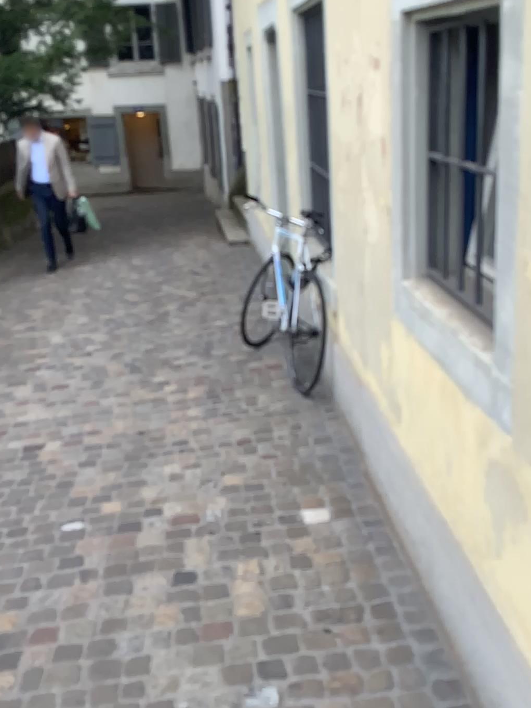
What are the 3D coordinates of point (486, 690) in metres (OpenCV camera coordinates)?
(0.54, 0.83, 2.03)

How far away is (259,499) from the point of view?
3315mm

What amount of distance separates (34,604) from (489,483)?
161 cm

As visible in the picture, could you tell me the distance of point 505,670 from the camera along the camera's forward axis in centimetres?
184

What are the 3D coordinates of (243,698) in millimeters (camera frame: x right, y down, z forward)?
(-56, 916, 2202)

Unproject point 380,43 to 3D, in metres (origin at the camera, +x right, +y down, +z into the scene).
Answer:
(0.40, -1.09, 2.80)

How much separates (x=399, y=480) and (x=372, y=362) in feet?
2.28

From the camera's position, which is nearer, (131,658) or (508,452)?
(508,452)

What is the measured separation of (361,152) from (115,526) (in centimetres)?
188

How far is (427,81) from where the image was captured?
2.27 meters

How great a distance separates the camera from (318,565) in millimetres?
2807

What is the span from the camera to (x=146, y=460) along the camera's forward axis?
12.5 ft

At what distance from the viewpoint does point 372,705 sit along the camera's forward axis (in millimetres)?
2128

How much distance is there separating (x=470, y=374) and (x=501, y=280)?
404mm

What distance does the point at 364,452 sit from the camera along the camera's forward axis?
11.7ft

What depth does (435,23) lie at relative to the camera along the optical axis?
2.17 m

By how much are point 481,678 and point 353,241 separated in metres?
2.14

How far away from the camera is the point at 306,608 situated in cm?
257

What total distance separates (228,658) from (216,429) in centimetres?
179
